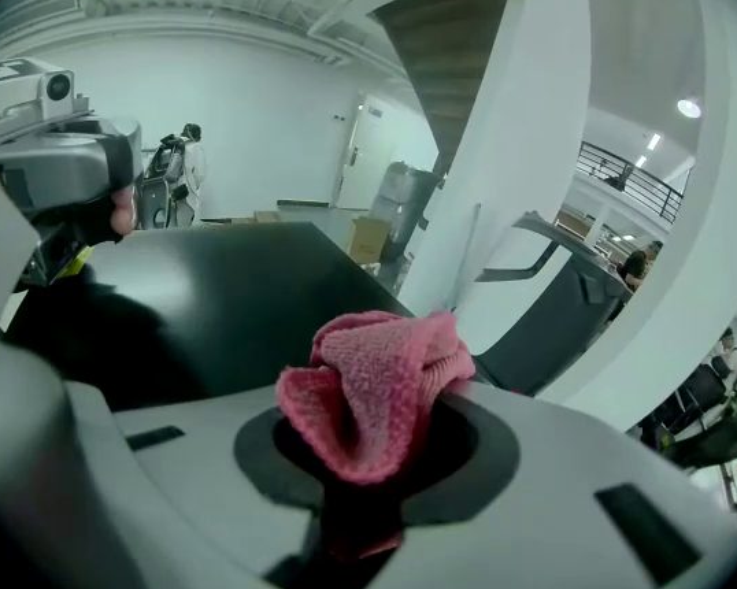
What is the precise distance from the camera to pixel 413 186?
1982 mm

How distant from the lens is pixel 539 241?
0.797 m

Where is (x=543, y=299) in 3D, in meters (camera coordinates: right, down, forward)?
(0.832, 0.044, 0.813)

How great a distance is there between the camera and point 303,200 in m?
3.241

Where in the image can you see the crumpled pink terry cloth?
(371,395)

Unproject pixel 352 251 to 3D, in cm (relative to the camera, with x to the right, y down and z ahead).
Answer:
(-16.6, -44.6, 210.7)

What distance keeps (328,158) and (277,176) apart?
88.0 cm

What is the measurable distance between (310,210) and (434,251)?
296.0 cm

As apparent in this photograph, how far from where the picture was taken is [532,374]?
2.861 ft

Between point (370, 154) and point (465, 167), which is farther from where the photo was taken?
point (370, 154)

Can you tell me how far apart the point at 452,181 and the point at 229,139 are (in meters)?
2.941

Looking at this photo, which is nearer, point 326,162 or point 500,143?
point 500,143

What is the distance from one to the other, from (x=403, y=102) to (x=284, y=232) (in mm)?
4177

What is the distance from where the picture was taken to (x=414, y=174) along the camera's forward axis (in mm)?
1926

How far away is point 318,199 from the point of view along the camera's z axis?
11.044 ft

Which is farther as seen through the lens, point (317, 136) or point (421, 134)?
point (421, 134)

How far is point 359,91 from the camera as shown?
91.97 inches

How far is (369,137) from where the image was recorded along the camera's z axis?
297.0cm
